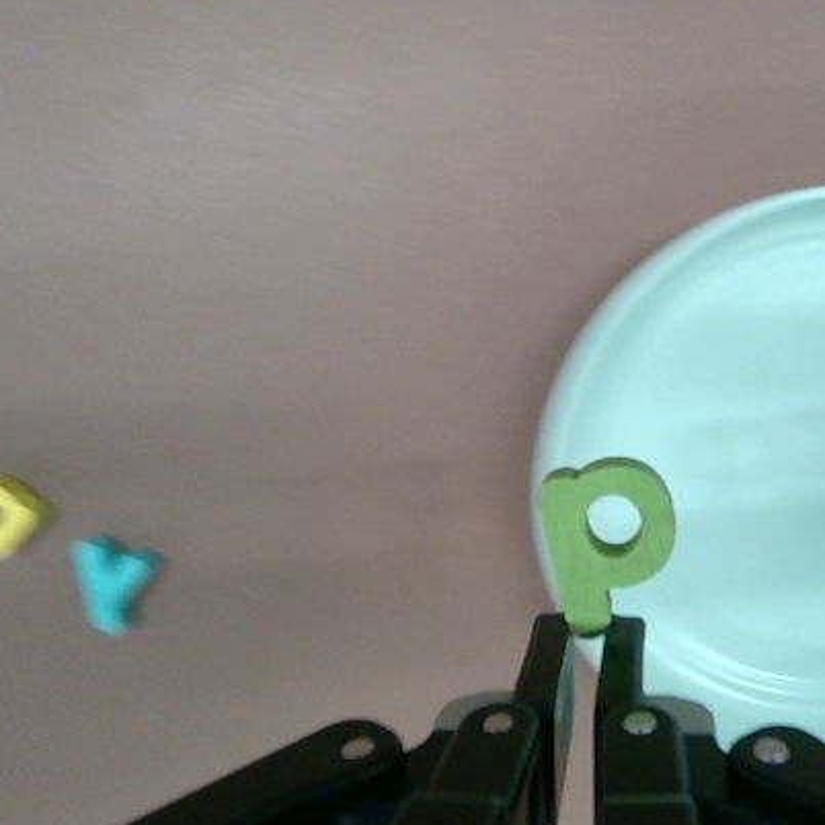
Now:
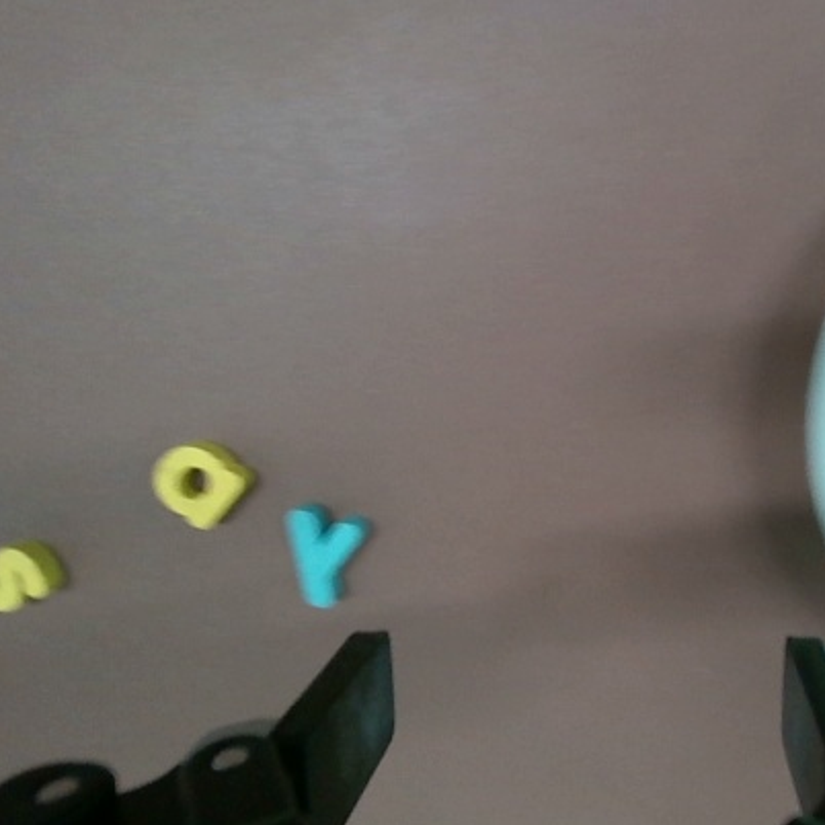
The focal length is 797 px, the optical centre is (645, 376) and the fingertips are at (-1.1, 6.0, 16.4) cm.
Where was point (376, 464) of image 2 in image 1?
[163, 503]
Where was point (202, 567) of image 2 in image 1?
out of view
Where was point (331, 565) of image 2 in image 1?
[118, 594]
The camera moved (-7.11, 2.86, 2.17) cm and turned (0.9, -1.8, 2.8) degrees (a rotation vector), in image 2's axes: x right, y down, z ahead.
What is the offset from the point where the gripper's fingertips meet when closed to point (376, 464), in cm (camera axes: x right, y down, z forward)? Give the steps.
In image 1: (163, 503)
Lens distortion: small
Without the rotation = (163, 503) rotated by (-0.9, 1.8, -2.8) degrees = (202, 536)
Shift in x = 202 - 376 = -174 px
Pixels from centre = 202 - 645 = -443 px
Depth = (focal length * move right - pixels from centre * move ahead) / shift = (797 * (-7.11) - (-443) * 2.17) / (-174) = (-5666.67 - (-961.31)) / (-174) = -4705.36 / (-174) = 27.0 cm
Right of the camera = (x - centre x) * depth / focal length = (376 - 645) * 27.0 / 797 = -9.1 cm
Down from the camera = (y - centre y) * depth / focal length = (464 - 376) * 27.0 / 797 = 3.0 cm
From the fingertips = (right, down, depth) - fingertips = (-9.1, 3.0, 27.0) - (-1.1, 6.0, 16.4) = (-8.0, -3.0, 10.6) cm
Between the fingers? no
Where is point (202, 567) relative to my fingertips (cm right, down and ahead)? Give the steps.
In image 1: out of view, so can't triangulate
Depth: about 27.2 cm
Right of the camera: about -15.3 cm
Down from the camera: about 6.6 cm
From the fingertips = (right, down, depth) - fingertips = (-15.3, 6.6, 27.2) - (-1.1, 6.0, 16.4) = (-14.2, 0.6, 10.8) cm
Between the fingers? no
